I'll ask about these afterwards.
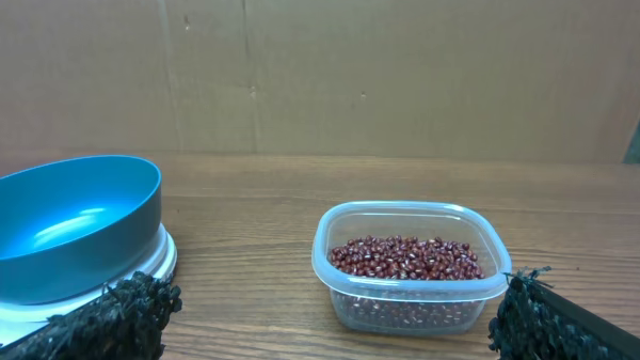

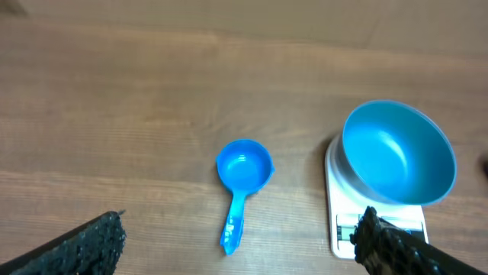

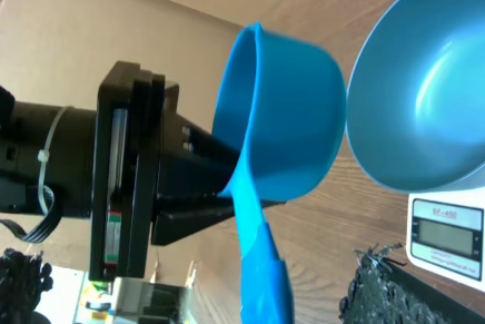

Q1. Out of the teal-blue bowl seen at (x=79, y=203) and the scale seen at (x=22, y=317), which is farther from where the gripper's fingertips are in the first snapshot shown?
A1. The teal-blue bowl

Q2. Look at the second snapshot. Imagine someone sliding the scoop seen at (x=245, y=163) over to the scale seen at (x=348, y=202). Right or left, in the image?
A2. Right

